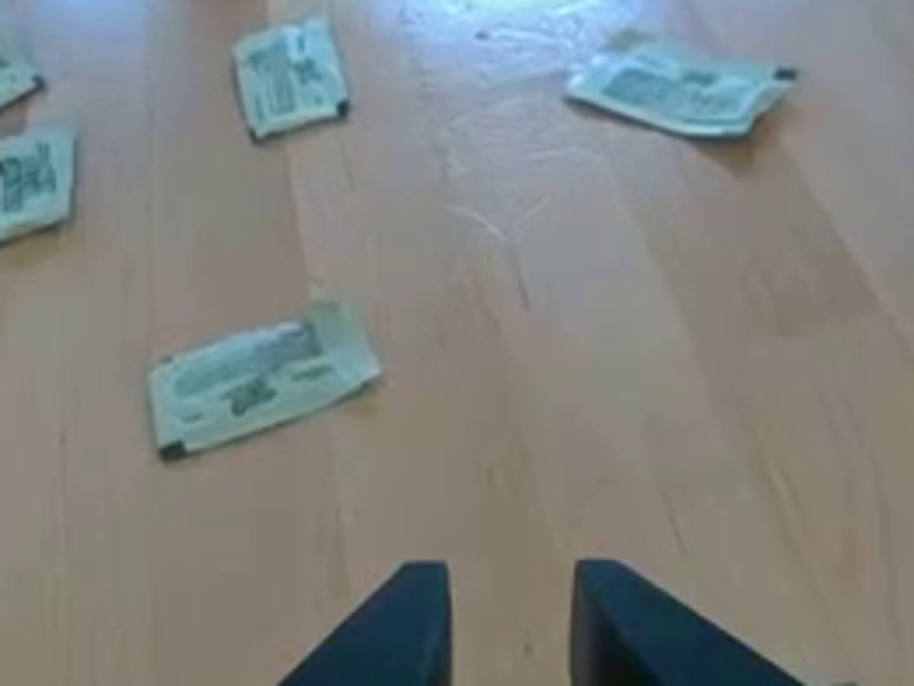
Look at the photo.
If you stood beside the camera facing the same way as the lens, which side is the pale green packet at column 271, row 372 on, left or right?
left
Would taping a card over the left half of the image leave the pale green packet at column 271, row 372 mostly uncovered?
no
